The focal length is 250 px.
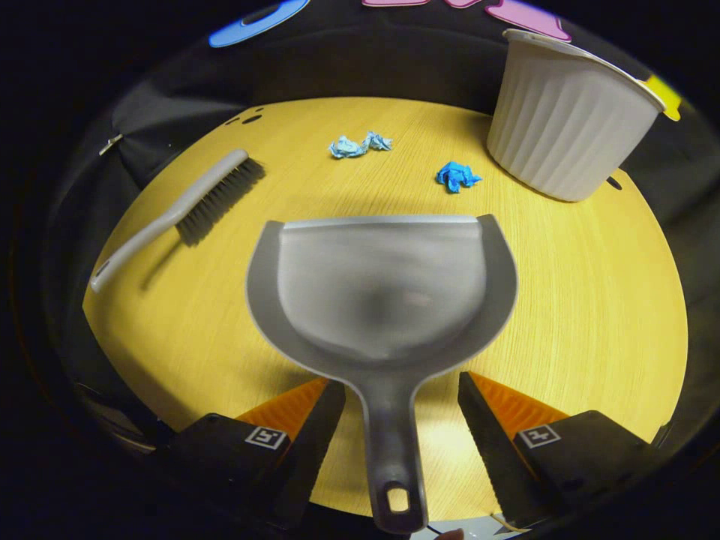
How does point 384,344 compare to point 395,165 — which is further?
point 395,165

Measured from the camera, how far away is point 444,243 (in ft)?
0.62

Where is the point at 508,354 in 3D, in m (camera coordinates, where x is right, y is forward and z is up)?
(0.118, 0.156, -0.079)

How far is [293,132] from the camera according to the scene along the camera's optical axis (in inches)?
14.70

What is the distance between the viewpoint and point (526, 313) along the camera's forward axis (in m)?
0.17

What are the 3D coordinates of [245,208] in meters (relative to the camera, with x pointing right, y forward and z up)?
(-0.149, 0.275, 0.088)

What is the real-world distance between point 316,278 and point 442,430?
17.1 cm

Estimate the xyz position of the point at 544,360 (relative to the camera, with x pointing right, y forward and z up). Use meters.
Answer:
(0.154, 0.146, -0.089)

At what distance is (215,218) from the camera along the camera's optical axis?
0.27 meters

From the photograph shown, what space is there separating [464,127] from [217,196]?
418 millimetres

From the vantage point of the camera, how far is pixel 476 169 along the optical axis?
267 millimetres

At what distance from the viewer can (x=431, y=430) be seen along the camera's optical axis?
0.14 m

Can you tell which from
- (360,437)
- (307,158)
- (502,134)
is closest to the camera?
(360,437)

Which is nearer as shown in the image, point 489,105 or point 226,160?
point 226,160

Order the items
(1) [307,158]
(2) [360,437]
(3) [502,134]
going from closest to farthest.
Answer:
1. (2) [360,437]
2. (3) [502,134]
3. (1) [307,158]

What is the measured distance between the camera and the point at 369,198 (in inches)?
10.02

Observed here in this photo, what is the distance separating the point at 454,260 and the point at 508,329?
0.270 ft

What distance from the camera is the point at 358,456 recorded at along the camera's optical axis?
13.3 cm

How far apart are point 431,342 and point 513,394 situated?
75 mm

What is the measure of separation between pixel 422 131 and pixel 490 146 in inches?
4.66

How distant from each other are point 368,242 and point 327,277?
0.153 feet

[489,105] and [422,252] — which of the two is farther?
[489,105]

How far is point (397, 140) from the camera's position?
314mm
